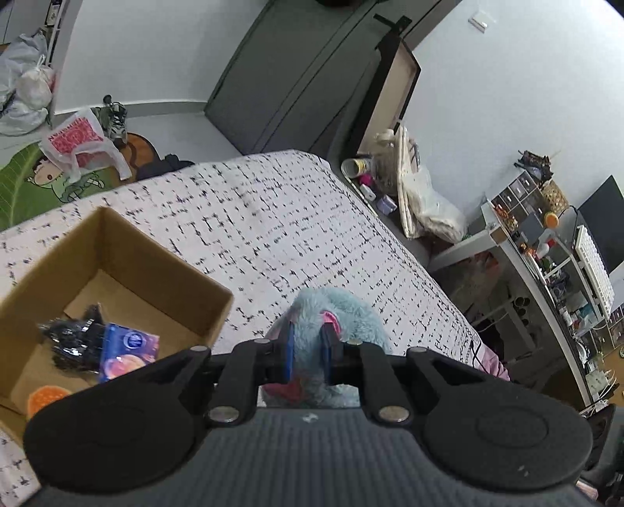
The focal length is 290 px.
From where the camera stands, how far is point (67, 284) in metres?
0.197

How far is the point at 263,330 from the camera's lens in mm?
336

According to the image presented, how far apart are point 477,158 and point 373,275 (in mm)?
752

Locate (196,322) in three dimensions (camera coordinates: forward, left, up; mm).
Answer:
(271, 113, -62)

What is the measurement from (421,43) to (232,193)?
1.012 m

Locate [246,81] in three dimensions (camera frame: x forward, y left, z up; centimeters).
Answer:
(127.0, 32.8, 92.4)

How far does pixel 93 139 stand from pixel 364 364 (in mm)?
1105

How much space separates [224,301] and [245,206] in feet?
0.803

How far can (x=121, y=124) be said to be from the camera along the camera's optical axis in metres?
0.888

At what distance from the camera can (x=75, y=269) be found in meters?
0.203

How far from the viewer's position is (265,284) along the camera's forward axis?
38.2 cm

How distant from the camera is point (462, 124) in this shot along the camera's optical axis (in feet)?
2.960

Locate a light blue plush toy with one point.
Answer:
(335, 312)

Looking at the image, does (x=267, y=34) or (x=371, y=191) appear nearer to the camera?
(x=371, y=191)

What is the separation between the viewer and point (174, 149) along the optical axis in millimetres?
1140

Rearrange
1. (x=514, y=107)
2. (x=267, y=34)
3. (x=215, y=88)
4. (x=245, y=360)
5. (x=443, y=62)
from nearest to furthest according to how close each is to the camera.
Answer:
1. (x=245, y=360)
2. (x=514, y=107)
3. (x=443, y=62)
4. (x=267, y=34)
5. (x=215, y=88)

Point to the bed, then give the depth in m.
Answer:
[272, 218], 0.462 m

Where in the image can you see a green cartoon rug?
(34, 179)

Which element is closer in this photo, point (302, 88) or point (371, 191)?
point (371, 191)

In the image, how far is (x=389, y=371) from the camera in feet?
0.263

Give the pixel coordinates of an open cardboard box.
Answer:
(163, 249)
